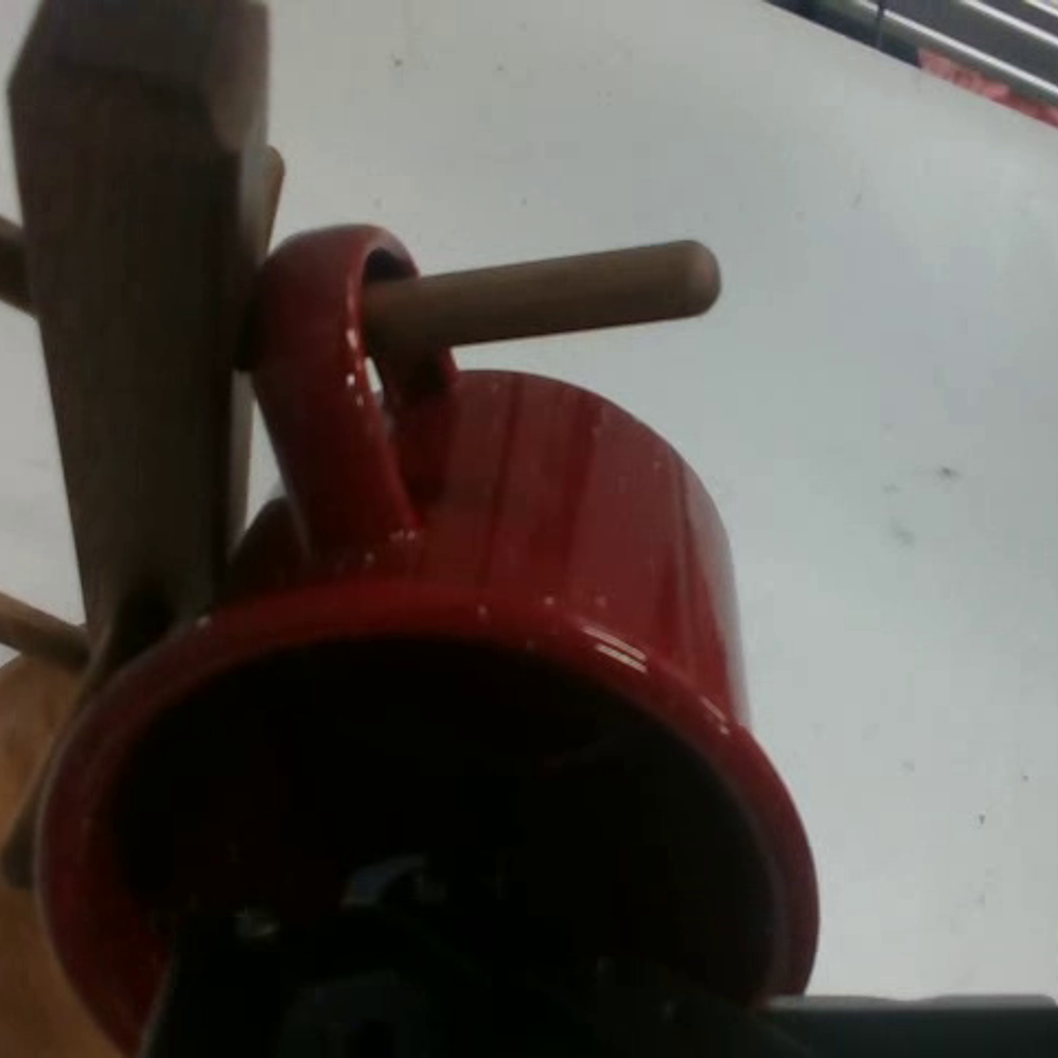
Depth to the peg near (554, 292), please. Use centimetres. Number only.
15.7
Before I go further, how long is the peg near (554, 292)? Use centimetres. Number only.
4.4
